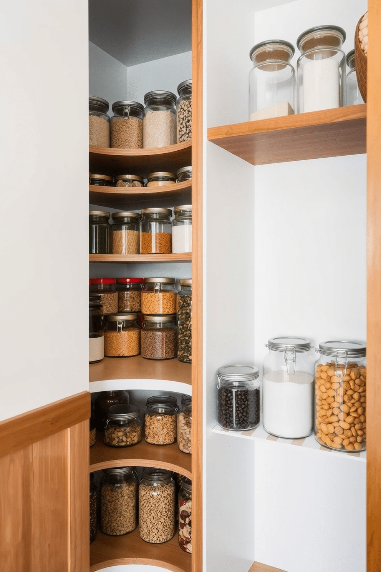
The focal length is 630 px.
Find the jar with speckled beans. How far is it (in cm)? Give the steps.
Pixel: (156, 506)
Edges: (156, 468), (156, 543)
Size in the image = 543 − 468 = 75 px
Physical size ≈ 18.5 cm
Distance from the camera = focal length × physical size ÷ size in the image = 630 × 18.5 ÷ 75 = 155.4 cm
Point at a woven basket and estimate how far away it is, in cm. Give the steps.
Pixel: (360, 64)
Edges: (361, 16), (365, 102)
Size in the image = √((365 − 361)² + (102 − 16)²) = 86 px
Physical size ≈ 15.2 cm
Distance from the camera = focal length × physical size ÷ size in the image = 630 × 15.2 ÷ 86 = 111.3 cm
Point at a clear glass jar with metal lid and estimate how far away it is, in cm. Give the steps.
Pixel: (341, 394)
Edges: (341, 340), (341, 449)
Size in the image = 449 − 340 = 109 px
Physical size ≈ 21.8 cm
Distance from the camera = focal length × physical size ÷ size in the image = 630 × 21.8 ÷ 109 = 126.0 cm
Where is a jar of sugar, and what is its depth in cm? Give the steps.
Pixel: (288, 387)
Edges: (288, 438), (289, 336)
Size in the image = √((289 − 288)² + (438 − 336)²) = 102 px
Physical size ≈ 21.5 cm
Distance from the camera = focal length × physical size ÷ size in the image = 630 × 21.5 ÷ 102 = 132.8 cm
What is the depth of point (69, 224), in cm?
122.0
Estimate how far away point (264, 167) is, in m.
1.574
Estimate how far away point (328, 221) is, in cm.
148.8
